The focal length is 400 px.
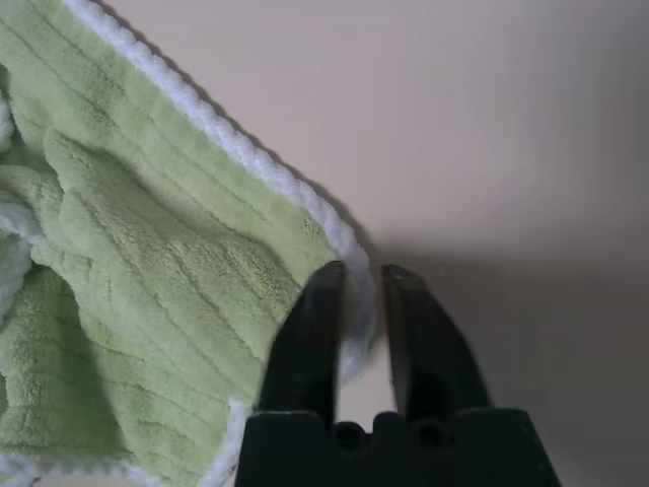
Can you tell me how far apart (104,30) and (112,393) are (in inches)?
5.87

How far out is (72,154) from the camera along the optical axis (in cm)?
15.0

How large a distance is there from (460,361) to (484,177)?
0.066 meters

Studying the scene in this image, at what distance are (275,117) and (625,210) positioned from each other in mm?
117

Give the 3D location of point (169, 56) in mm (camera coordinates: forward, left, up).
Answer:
(157, 59, 75)

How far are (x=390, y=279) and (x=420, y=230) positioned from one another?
0.028 m

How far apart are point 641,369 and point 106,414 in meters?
0.196

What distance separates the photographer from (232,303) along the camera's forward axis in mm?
135

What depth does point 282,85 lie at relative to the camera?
14.5 centimetres

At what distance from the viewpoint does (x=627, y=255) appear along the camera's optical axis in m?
0.116

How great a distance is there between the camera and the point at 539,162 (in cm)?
12.0

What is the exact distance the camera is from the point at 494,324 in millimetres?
131

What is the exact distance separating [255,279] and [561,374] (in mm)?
104

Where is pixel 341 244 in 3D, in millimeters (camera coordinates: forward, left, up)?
(135, -8, 0)

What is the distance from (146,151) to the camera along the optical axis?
0.156 metres

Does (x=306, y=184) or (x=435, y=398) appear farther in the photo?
(x=306, y=184)

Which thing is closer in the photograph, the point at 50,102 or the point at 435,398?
the point at 435,398

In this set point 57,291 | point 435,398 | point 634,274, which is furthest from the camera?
point 57,291

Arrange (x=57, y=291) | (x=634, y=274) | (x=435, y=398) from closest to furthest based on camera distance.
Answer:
(x=435, y=398), (x=634, y=274), (x=57, y=291)

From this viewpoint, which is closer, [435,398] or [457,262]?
[435,398]

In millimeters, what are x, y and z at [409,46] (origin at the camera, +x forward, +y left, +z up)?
(129, -30, 65)

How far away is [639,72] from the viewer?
11.0 cm

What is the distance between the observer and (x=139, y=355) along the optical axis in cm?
15.8
